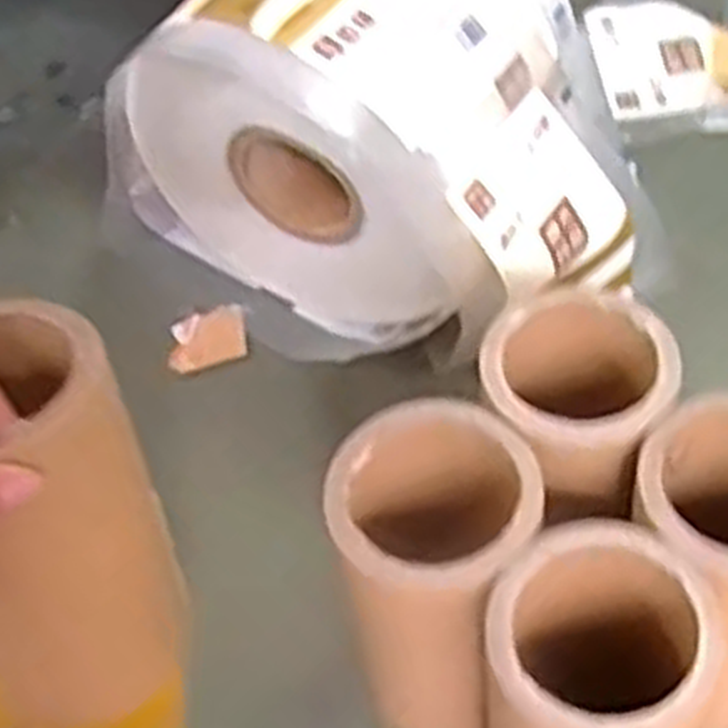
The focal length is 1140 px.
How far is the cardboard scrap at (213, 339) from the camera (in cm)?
78.9
